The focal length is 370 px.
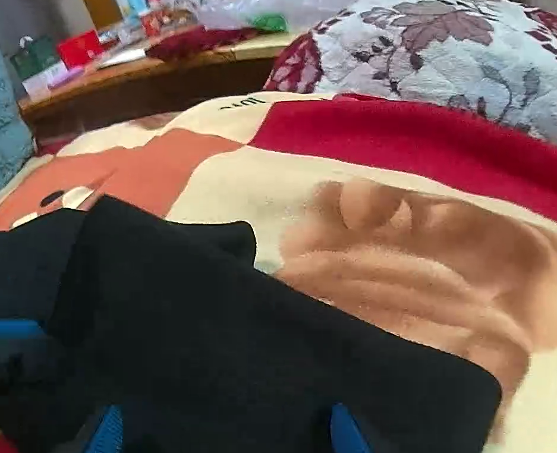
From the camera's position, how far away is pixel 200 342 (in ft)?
0.415

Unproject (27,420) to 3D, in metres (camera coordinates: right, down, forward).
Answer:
(-0.114, 0.084, 0.120)

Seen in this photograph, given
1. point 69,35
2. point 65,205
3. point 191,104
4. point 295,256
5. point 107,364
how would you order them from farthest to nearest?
point 69,35 → point 191,104 → point 65,205 → point 295,256 → point 107,364

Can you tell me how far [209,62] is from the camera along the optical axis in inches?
28.41

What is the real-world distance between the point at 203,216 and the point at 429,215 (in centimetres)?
13.7

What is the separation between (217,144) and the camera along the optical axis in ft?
0.974

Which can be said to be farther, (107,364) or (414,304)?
(414,304)

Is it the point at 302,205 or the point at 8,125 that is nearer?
the point at 302,205

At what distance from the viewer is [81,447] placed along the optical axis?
6.7 centimetres

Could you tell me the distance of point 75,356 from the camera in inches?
5.19

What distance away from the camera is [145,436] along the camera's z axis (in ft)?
0.360

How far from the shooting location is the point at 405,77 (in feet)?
1.247

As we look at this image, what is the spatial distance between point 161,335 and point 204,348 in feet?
0.058

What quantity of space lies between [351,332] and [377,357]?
14 millimetres

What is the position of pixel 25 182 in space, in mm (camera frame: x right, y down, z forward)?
(-315, -75, 389)

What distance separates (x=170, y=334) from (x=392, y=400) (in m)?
0.084

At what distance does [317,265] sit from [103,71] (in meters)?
1.081

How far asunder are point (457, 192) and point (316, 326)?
0.542 ft

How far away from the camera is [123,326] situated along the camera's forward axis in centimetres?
13.1

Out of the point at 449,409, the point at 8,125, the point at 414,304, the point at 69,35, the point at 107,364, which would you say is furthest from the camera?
the point at 69,35

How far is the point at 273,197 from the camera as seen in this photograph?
0.751 ft

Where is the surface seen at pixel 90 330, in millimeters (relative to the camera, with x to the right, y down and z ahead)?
(-78, 41, 132)

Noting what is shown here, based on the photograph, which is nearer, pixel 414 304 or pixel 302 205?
pixel 414 304
